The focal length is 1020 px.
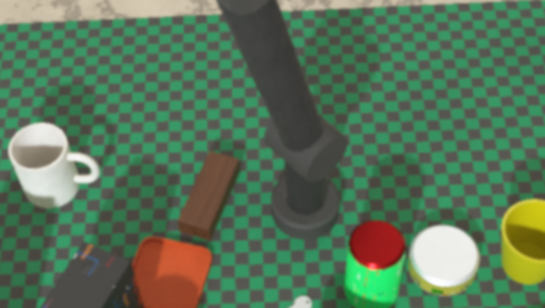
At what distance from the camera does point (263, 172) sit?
1.375m

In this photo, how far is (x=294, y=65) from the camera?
1019 millimetres

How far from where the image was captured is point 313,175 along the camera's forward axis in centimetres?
118.9

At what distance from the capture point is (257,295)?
1.271m

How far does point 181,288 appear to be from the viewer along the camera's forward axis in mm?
1276

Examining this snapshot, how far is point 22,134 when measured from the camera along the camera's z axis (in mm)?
1316

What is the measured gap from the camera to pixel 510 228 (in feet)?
4.150

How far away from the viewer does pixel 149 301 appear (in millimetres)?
1267

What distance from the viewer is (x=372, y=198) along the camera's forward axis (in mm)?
1348
